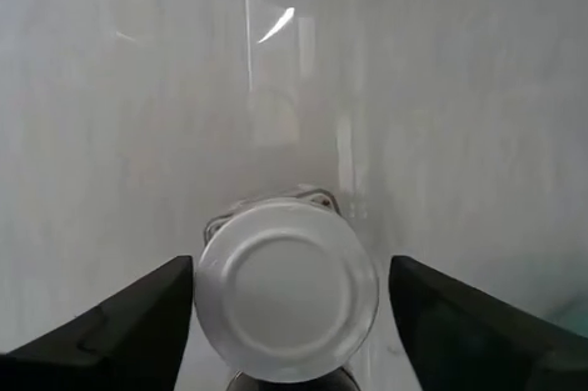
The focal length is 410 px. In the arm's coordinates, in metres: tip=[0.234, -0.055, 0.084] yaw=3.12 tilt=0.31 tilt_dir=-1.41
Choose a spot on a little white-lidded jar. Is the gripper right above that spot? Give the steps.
Little white-lidded jar: at (287, 287)
Going straight down, the gripper lands at: (296, 276)
Offset right in the image ≈ -0.003 m
Offset up in the image ≈ 0.000 m
Image right, in the arm's axes = (cos(yaw), sin(yaw)) = (cos(3.12), sin(3.12)) = (-1.000, 0.022)
Image up, in the arm's axes = (-sin(yaw), cos(yaw)) = (-0.022, -1.000)
Move = offset right * image right + offset up * image up = -0.003 * (-1.000, 0.022) + 0.000 * (-0.022, -1.000) = (0.003, 0.000) m
Target = tip + move = (0.234, -0.055) + (0.003, 0.000) = (0.237, -0.055) m
Distance to move = sqrt(0.003^2 + 0.000^2) = 0.003 m
Lined up (within 0.02 m)? 0.003 < 0.02, so yes
